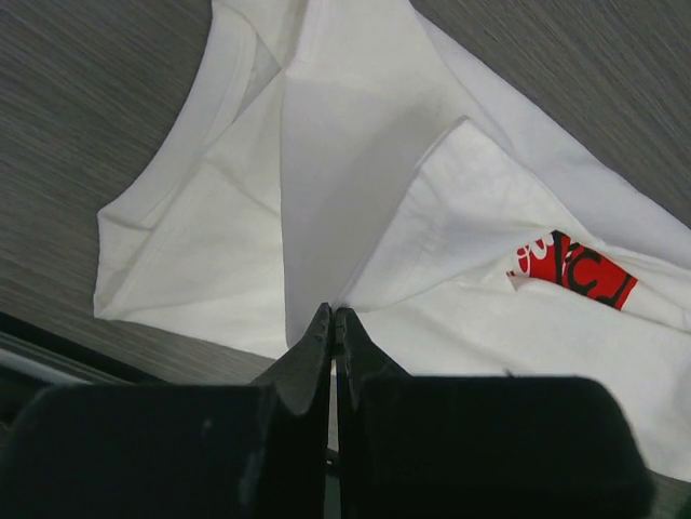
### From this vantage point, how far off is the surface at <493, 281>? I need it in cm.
About 35.4 cm from the camera.

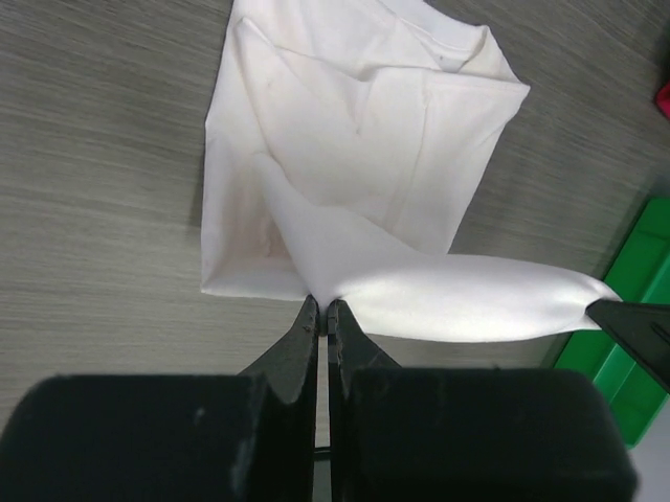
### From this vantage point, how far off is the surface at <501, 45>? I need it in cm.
About 36.8 cm from the camera.

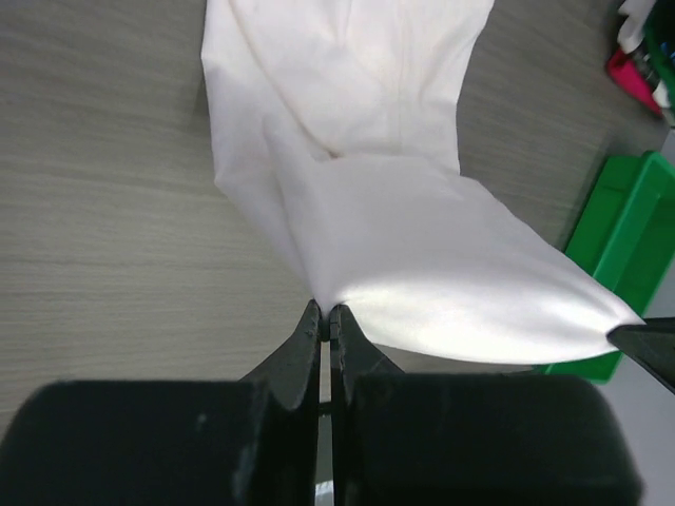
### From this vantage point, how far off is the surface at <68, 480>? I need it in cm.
About 2.9 cm from the camera.

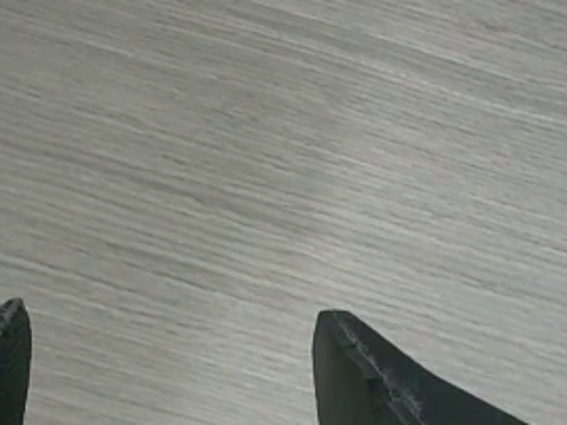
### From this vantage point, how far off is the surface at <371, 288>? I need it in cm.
About 30.2 cm from the camera.

